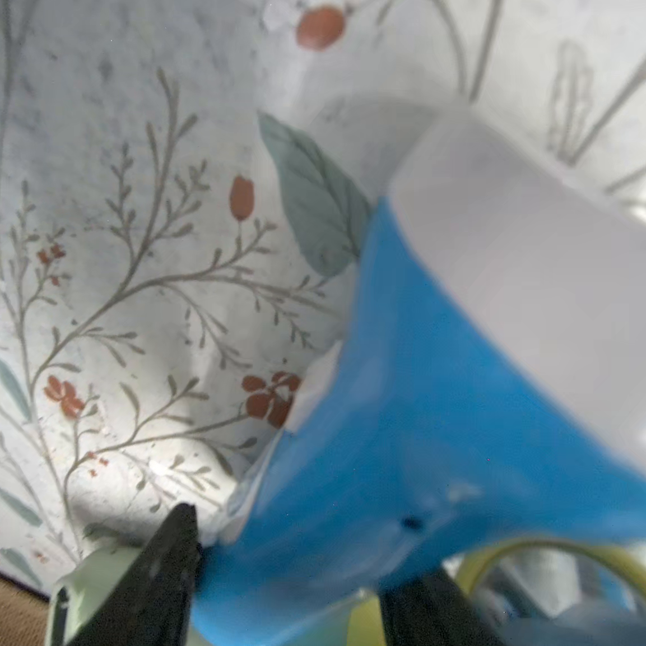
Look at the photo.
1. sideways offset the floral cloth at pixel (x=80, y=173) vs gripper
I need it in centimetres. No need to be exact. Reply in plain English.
I need to move sideways to line up with the floral cloth at pixel (x=80, y=173), and the move is 5 cm left.
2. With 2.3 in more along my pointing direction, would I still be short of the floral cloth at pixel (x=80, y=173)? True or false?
False
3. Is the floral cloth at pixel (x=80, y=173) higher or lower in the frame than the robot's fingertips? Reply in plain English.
In the frame, the floral cloth at pixel (x=80, y=173) appears higher than the robot's fingertips.
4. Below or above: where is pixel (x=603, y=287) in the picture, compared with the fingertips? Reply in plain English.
In the picture, pixel (x=603, y=287) is above the fingertips.
